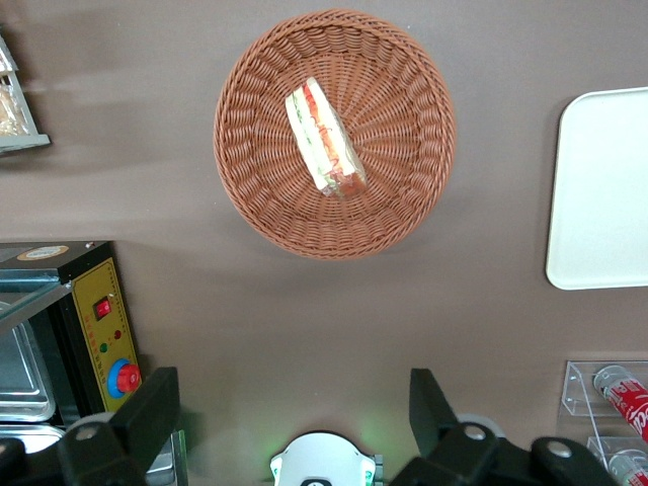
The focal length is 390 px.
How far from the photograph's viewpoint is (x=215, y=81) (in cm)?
51.5

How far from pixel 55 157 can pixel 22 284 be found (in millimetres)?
188

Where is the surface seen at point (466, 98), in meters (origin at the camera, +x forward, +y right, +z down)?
(0.498, 0.178, -0.191)

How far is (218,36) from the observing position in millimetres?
498

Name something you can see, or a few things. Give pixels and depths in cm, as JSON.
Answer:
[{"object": "sandwich", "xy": [324, 137], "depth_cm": 43.4}, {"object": "yellow panel", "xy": [96, 335], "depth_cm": 56.7}]

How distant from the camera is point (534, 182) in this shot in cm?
52.5

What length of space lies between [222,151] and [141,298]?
0.982ft

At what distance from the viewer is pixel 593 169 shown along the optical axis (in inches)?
20.15

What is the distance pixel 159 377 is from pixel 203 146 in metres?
0.463

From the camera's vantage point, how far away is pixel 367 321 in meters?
0.614

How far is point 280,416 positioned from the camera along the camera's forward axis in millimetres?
689

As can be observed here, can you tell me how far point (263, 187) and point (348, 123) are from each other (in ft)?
0.475

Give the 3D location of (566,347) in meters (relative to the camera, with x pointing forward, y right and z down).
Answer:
(0.602, 0.370, 0.154)

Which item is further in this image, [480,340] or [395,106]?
[480,340]

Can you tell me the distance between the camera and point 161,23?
49.7 cm

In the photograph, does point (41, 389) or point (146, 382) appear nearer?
point (146, 382)

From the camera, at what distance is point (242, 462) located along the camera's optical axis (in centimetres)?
73.1

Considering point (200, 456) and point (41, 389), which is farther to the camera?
point (200, 456)
